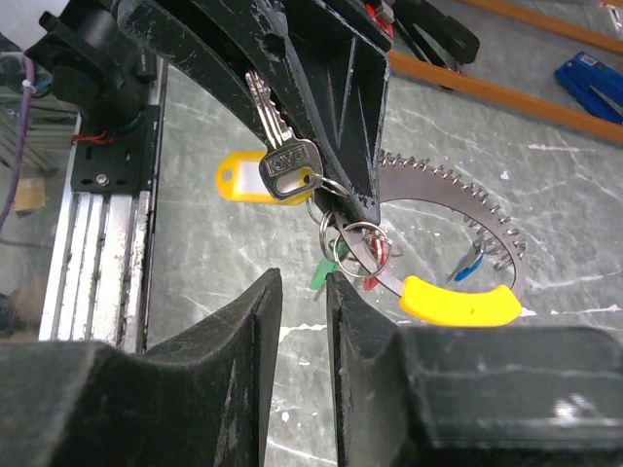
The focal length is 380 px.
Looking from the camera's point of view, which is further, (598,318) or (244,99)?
(598,318)

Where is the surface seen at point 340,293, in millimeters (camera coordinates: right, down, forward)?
(6, 19, 114)

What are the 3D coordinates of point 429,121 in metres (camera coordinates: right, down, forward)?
(0.149, -0.148, 0.514)

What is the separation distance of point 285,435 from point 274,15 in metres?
0.36

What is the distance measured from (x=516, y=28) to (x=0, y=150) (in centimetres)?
117.1

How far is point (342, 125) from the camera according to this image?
15.9 centimetres

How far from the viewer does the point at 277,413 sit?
37.3 centimetres

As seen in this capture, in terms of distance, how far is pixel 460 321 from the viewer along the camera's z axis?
0.17 m

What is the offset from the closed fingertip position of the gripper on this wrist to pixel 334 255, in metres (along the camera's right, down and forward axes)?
(0.009, -0.007, 0.008)

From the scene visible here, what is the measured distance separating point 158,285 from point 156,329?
0.04 meters

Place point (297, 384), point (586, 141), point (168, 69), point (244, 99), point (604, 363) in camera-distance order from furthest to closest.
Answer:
point (586, 141), point (168, 69), point (297, 384), point (244, 99), point (604, 363)

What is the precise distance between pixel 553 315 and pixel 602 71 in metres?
0.35

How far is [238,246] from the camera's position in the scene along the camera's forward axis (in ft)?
1.38

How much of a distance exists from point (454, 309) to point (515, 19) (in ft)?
2.00

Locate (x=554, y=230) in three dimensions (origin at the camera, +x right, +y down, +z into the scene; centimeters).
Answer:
(30.3, -0.1, 48.8)

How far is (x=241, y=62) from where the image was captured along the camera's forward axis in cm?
15.0

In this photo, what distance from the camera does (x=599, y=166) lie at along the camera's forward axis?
532 mm

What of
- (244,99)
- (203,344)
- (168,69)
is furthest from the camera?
(168,69)

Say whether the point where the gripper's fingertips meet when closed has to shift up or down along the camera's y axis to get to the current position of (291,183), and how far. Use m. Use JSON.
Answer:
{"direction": "up", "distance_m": 0.035}

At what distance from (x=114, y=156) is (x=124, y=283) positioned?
14.2 cm

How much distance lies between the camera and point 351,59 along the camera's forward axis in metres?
0.16

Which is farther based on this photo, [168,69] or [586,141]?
[586,141]

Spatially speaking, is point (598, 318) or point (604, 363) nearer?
point (604, 363)

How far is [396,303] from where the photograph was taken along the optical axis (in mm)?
427

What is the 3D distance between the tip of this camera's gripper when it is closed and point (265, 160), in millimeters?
48

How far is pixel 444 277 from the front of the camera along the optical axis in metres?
0.44

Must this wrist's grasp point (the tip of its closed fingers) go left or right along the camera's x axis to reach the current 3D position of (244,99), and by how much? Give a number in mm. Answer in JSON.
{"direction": "left", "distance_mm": 27}
